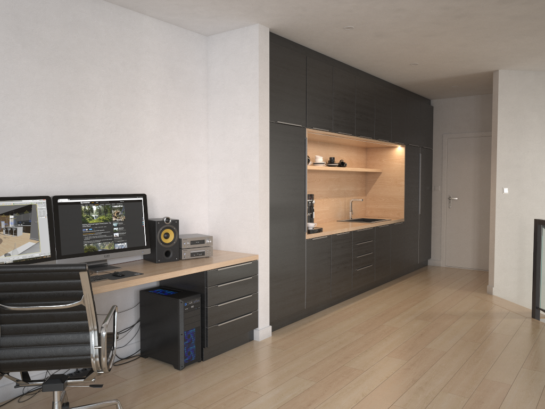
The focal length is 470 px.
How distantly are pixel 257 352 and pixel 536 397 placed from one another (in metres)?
1.97

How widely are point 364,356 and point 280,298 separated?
37.7 inches

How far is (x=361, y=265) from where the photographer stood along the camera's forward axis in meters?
5.68

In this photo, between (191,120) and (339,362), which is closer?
(339,362)

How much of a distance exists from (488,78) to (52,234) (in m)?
5.46

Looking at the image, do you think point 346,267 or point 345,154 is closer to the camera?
point 346,267

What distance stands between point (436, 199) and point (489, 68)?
8.56 feet

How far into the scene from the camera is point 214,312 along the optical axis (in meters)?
3.63

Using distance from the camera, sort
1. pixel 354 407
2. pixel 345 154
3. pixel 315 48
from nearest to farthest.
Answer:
pixel 354 407, pixel 315 48, pixel 345 154

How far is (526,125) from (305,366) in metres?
4.16

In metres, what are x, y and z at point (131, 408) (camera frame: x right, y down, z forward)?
(-0.86, 1.24, 2.87)

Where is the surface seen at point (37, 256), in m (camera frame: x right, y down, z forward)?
(-1.48, 0.33, 2.97)

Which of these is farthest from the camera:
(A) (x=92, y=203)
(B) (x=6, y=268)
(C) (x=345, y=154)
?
(C) (x=345, y=154)

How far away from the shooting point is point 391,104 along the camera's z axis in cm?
626

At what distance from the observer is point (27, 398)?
2998mm

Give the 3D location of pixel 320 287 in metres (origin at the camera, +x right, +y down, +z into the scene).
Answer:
(0.49, 0.87, 4.90)

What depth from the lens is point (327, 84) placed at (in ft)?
16.1

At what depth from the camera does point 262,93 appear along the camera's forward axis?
13.2 ft

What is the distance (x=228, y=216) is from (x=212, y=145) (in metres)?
0.68

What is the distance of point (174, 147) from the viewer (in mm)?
4041

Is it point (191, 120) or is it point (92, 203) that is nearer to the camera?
point (92, 203)

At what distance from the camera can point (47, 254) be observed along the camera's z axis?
3.03m

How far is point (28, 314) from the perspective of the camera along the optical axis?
2.29 metres
